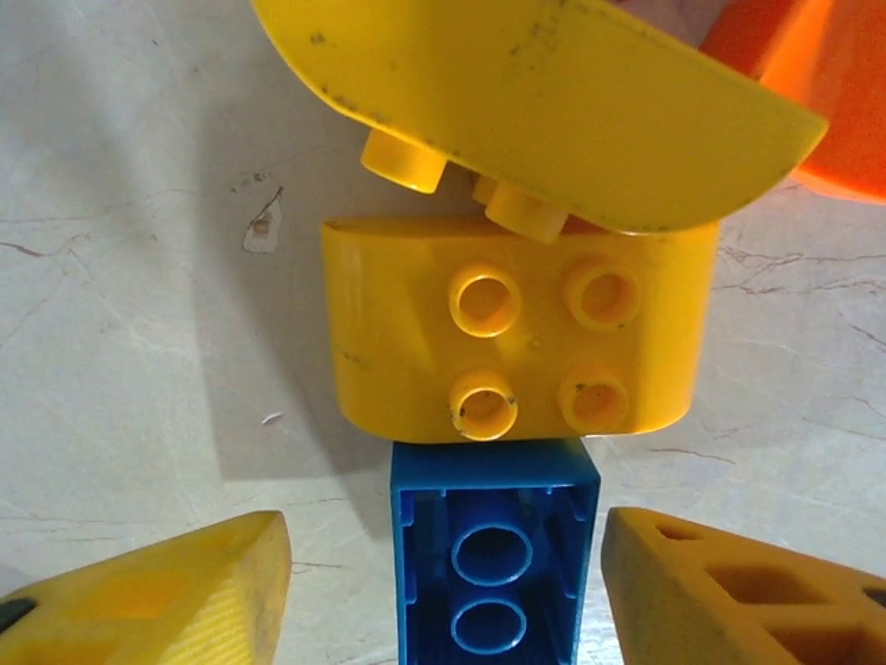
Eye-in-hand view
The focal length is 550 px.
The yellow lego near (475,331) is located 4.1 cm from the end effector's fingertips.
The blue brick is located 1.3 cm from the end effector's fingertips.
